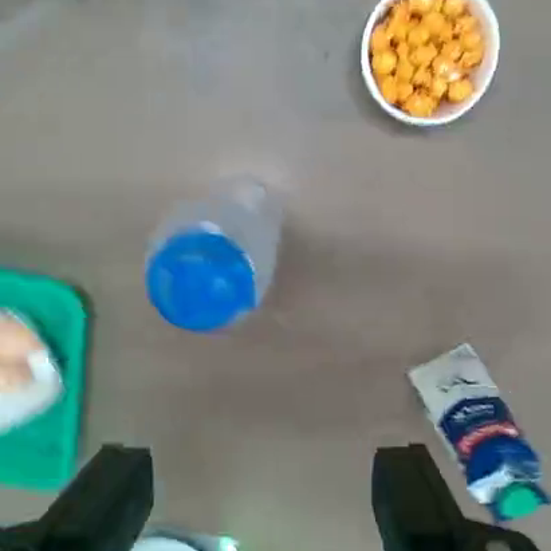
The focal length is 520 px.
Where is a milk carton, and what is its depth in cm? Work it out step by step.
Location: (483, 431)
Endpoints: (452, 452), (513, 418)
Size in the image = sqrt((513 - 452)^2 + (452 - 418)^2) = 70 px
Real size: about 5.9 cm
Depth = focal length * real size / size in the image = 520 * 5.9 / 70 = 43.8 cm
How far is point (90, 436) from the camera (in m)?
0.625
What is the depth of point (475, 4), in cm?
42.8
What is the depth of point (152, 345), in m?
0.589
